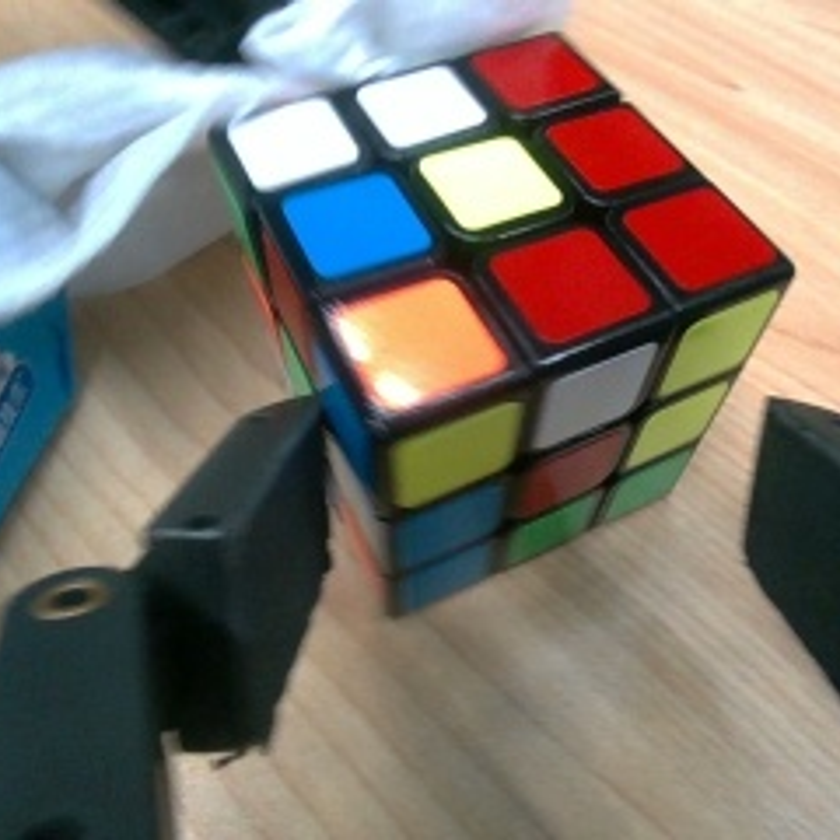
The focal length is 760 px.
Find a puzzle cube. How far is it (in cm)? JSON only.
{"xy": [519, 285], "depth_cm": 7.9}
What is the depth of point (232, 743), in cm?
6.9
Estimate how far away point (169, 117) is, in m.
0.11
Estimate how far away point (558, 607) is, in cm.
12.6
